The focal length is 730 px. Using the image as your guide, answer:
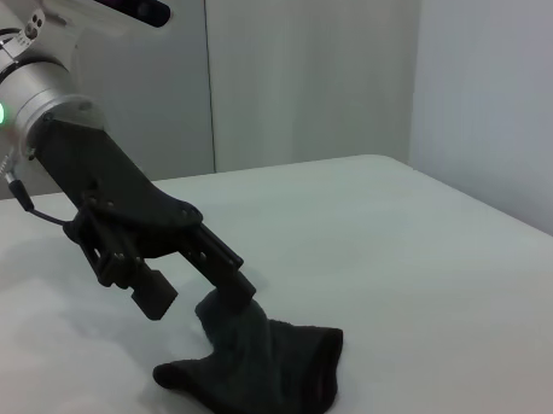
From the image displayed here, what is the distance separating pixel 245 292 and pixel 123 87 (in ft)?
5.211

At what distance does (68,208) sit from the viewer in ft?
2.409

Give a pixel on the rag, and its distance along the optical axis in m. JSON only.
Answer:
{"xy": [266, 378], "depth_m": 0.417}

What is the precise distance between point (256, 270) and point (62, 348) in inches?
6.75

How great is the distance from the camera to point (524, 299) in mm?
546

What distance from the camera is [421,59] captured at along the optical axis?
2.849 ft

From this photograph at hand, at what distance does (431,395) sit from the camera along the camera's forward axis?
0.432 m

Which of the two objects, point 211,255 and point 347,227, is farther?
point 347,227

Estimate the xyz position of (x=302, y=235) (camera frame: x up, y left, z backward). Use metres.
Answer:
(-0.026, -0.023, -0.659)

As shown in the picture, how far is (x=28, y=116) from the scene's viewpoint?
457mm

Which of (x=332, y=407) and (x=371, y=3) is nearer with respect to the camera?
(x=332, y=407)

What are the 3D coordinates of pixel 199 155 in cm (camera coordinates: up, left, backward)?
(14.8, 21.9, -208.8)

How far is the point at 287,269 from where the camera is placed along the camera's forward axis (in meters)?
0.595

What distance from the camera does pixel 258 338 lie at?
17.31 inches

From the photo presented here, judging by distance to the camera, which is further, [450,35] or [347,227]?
[450,35]

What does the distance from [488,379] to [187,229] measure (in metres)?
0.206

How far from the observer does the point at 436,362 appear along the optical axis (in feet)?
1.531

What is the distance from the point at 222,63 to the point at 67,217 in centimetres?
129.4
